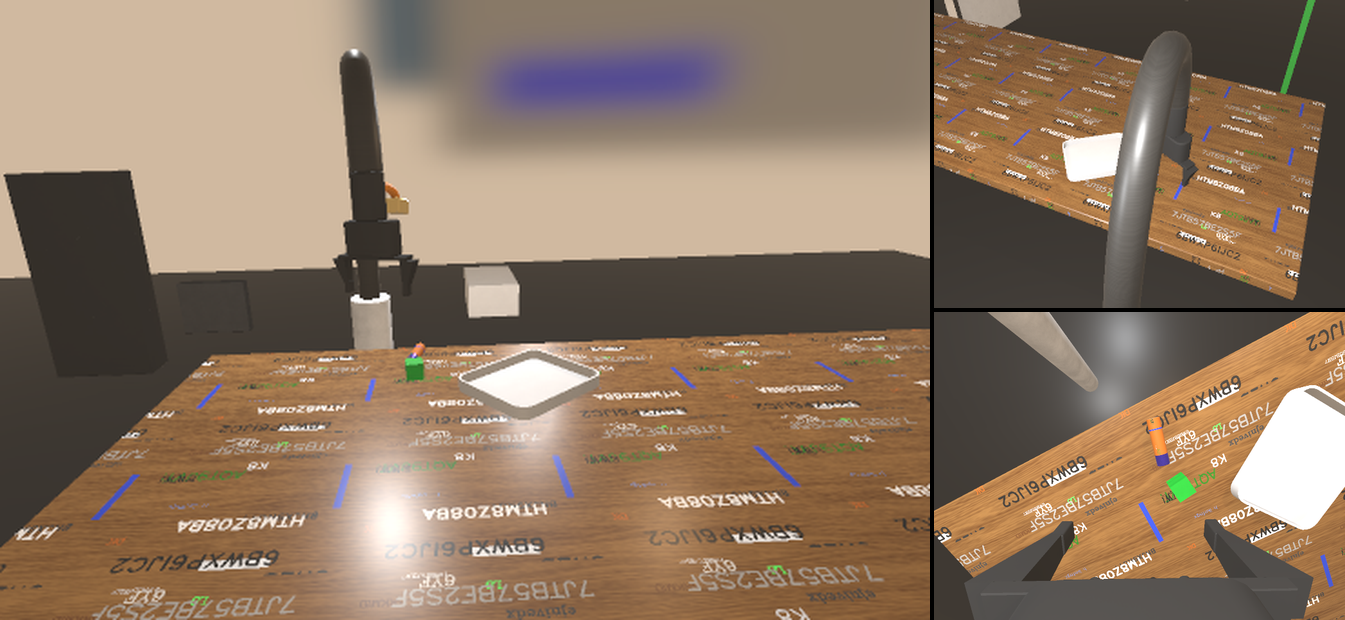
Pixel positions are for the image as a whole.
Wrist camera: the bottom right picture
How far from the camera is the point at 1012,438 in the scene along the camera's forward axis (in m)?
0.961

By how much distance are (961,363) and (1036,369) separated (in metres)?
0.375

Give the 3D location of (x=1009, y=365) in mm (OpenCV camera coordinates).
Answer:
(-677, -523, 880)

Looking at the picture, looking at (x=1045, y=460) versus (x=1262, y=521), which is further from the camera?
(x=1262, y=521)

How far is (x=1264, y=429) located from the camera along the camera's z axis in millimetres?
243

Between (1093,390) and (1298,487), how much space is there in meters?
0.927

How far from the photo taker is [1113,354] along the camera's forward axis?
888 millimetres

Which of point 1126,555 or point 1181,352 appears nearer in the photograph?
point 1126,555

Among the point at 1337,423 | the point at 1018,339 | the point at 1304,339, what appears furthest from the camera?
the point at 1018,339

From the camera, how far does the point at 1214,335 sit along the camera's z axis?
0.888m

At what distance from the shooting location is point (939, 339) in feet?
2.762

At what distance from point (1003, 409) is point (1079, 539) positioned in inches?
39.99

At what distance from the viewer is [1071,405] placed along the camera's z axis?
93.6cm

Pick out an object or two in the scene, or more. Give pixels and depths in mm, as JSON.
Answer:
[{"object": "cube", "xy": [1181, 486], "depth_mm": 229}, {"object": "battery", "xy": [1158, 441], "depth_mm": 222}, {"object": "tray", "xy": [1297, 460], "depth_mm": 252}]

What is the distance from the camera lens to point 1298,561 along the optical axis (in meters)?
0.298

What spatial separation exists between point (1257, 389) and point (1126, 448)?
0.195 meters

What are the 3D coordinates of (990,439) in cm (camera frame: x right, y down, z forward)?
(-84.2, -15.1, 95.8)

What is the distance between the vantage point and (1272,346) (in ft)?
0.719
